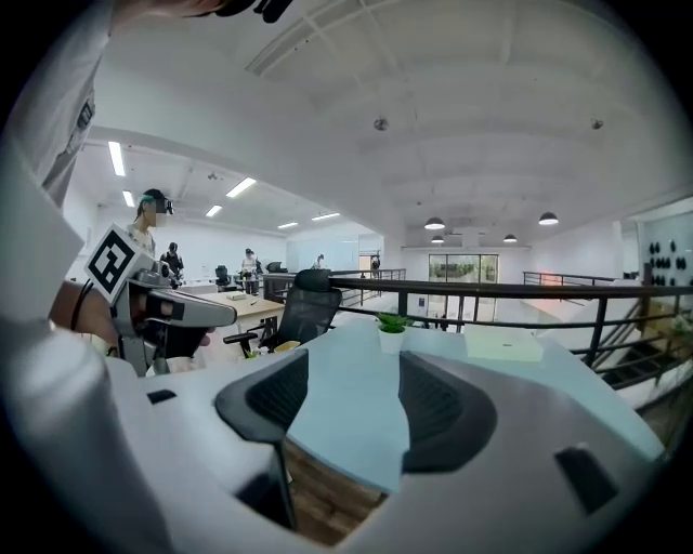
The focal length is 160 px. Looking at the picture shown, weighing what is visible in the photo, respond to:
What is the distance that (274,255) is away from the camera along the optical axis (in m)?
6.58

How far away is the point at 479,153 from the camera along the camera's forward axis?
2.50 meters

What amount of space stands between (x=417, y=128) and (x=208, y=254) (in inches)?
292.91

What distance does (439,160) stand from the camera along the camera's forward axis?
3.08m

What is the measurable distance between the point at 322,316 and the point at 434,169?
4364mm

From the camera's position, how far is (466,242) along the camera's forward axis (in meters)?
5.57

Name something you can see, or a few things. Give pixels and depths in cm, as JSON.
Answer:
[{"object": "plant", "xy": [393, 328], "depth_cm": 60.8}]

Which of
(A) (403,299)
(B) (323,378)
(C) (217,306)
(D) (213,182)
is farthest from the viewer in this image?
(D) (213,182)

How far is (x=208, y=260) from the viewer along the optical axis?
16.430 feet

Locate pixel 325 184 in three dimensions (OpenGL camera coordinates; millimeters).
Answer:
(-463, 1495, -2525)

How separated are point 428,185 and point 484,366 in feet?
16.36

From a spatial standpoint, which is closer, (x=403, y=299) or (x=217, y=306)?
(x=217, y=306)

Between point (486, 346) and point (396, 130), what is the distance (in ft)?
11.54

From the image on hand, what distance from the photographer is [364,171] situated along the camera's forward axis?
3483 mm

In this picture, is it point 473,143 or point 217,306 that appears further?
point 473,143

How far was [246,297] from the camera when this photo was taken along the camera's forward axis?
1.58 metres

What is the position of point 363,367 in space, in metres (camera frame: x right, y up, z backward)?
(0.036, -0.331, -0.526)

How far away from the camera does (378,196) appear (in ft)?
14.20
